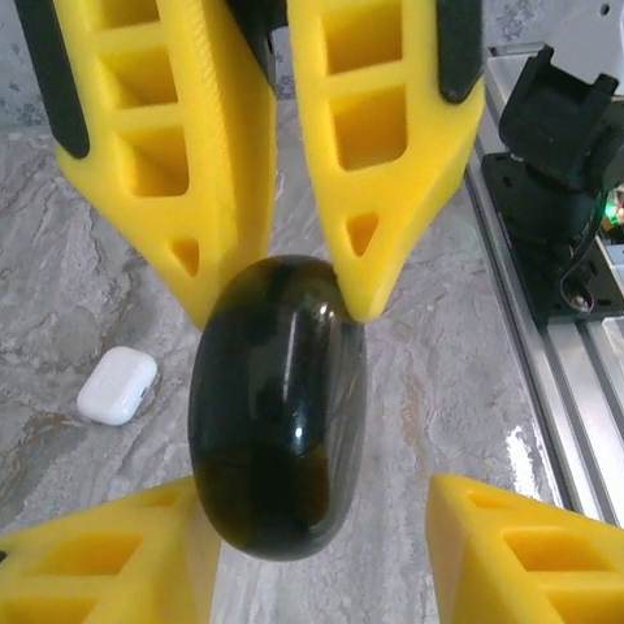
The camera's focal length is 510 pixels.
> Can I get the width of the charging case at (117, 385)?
Roughly 42 mm.
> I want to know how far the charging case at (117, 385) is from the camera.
Roughly 369 mm.
